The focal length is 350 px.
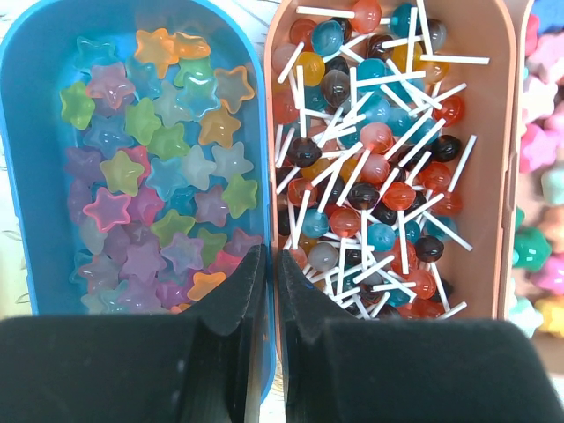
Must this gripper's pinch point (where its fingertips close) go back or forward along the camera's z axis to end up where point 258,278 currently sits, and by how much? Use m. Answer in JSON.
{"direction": "back", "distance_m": 0.040}

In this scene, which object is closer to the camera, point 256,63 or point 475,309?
point 256,63

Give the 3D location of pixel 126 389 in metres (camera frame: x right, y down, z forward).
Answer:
(-0.013, 0.015, 0.029)

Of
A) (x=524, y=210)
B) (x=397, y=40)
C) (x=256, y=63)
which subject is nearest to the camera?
(x=256, y=63)

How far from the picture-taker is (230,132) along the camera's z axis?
0.160 m

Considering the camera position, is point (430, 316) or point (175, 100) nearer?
point (175, 100)

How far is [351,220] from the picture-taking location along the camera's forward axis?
0.160m

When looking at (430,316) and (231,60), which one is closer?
(231,60)

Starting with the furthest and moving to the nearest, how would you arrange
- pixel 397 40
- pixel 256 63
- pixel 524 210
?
pixel 524 210, pixel 397 40, pixel 256 63

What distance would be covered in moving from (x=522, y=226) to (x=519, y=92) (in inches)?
3.41

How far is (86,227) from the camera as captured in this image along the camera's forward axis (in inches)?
6.43

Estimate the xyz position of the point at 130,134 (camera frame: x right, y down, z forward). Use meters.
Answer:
(-0.066, -0.037, 0.158)

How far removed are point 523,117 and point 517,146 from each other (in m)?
0.047

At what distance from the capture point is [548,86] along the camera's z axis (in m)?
0.180

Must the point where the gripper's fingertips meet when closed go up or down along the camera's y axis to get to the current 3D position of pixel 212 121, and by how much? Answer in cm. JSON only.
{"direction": "up", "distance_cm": 6.1}

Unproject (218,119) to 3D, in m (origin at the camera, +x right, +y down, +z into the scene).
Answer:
(-0.026, -0.044, 0.158)

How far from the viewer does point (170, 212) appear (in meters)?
0.166

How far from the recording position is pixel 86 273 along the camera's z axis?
0.166m

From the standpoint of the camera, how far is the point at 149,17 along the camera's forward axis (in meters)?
0.142

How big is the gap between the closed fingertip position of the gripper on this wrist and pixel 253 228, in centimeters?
2.3

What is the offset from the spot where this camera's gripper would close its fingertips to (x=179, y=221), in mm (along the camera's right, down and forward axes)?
(-45, -15, 17)

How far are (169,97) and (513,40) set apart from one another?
149mm

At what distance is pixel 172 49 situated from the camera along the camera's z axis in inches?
5.96

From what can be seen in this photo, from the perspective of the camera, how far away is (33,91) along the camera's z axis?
5.63 inches

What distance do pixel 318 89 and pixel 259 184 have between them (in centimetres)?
5.2

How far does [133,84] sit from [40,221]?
0.073 metres

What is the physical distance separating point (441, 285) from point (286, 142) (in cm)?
10.8
